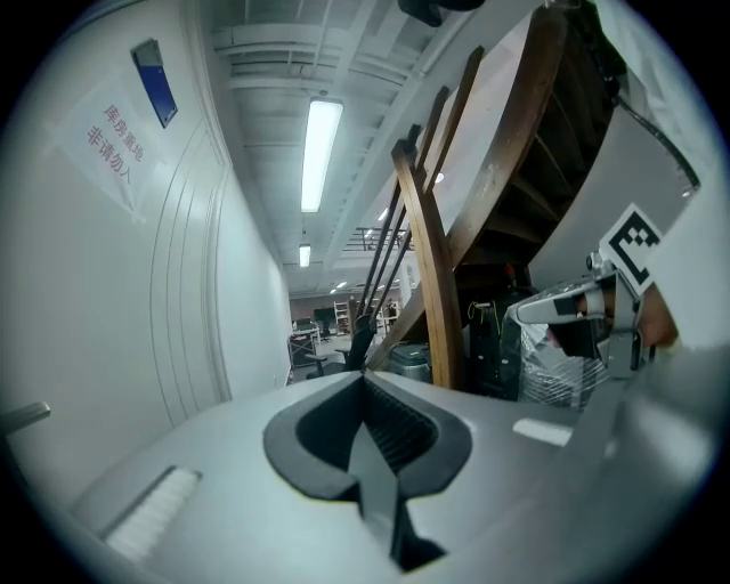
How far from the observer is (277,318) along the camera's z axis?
2.414m

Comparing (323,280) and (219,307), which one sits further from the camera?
(323,280)

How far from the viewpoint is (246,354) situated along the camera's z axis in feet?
3.355

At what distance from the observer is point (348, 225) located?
91.32 inches

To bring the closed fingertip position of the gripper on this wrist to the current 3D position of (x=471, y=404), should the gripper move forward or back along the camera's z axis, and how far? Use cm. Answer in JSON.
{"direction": "back", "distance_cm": 5.1}

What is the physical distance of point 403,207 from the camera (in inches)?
46.35

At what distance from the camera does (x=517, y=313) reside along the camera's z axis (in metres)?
0.612

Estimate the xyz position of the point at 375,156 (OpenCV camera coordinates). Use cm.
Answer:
(10.7, -112.5, 121.8)

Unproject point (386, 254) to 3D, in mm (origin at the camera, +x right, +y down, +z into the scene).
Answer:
(200, -320, 1467)

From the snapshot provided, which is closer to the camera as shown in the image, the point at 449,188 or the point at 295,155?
the point at 295,155

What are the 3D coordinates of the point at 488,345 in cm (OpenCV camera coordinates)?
(96.4, 41.0, 112.1)

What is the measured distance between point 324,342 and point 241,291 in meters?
2.890

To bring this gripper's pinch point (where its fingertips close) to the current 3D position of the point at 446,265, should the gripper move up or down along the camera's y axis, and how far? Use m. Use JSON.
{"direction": "up", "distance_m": 0.207}

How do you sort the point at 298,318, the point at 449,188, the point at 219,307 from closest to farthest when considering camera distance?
1. the point at 219,307
2. the point at 449,188
3. the point at 298,318

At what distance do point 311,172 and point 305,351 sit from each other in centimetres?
296.1

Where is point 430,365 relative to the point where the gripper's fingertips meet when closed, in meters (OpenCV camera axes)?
(0.477, 0.479, 1.027)

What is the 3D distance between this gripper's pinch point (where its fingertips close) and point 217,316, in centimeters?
86.3

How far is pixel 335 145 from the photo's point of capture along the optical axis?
3.964 ft

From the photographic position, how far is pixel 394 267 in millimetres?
1401

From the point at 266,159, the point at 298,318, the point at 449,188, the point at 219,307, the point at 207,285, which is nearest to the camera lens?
the point at 207,285

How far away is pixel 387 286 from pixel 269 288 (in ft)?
5.033

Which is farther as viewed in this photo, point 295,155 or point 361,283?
point 361,283

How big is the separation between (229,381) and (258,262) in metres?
1.264

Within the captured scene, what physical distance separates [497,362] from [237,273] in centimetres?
197.8

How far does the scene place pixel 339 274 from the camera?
3.748m

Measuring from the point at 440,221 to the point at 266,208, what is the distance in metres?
2.019

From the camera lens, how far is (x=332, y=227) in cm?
267.2
